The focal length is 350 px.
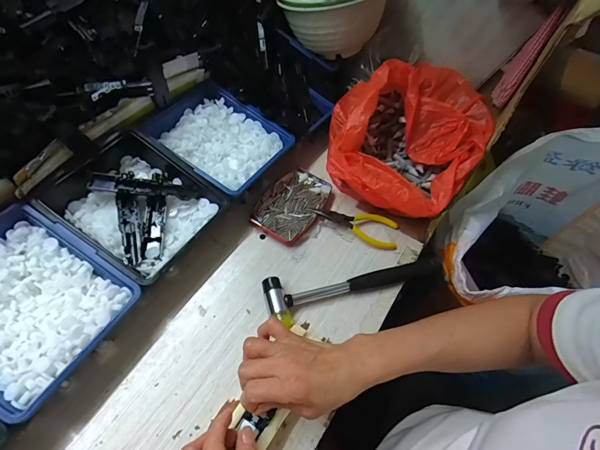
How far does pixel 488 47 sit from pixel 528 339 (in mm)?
427

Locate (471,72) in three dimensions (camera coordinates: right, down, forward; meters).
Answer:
(0.302, -0.268, 0.610)

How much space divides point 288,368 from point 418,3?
55.6 cm

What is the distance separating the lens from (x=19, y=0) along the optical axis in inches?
15.81

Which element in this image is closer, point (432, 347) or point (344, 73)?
point (432, 347)

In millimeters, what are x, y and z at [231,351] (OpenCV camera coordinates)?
(-75, 139, 381)

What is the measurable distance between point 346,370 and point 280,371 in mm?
60

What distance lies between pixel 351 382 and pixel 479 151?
336mm

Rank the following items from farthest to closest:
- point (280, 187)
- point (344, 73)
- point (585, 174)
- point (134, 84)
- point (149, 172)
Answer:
point (585, 174) → point (344, 73) → point (280, 187) → point (149, 172) → point (134, 84)

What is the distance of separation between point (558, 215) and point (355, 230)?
0.565 metres

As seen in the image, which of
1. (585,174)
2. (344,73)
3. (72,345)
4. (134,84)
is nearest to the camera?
(72,345)

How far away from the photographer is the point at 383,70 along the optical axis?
19.05 inches

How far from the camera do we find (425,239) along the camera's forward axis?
1.586 feet

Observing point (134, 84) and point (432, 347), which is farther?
point (134, 84)

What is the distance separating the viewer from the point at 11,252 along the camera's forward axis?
1.151 feet

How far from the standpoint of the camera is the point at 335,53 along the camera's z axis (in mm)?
526

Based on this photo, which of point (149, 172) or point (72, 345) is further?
point (149, 172)

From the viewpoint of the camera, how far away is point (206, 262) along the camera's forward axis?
43.6 centimetres

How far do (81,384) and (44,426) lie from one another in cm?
4.3

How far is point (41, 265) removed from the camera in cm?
35.4

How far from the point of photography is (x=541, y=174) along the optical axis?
2.238 ft

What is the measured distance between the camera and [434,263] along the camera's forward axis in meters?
0.447

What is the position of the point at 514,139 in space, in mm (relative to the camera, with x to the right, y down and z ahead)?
(732, -293, 1185)
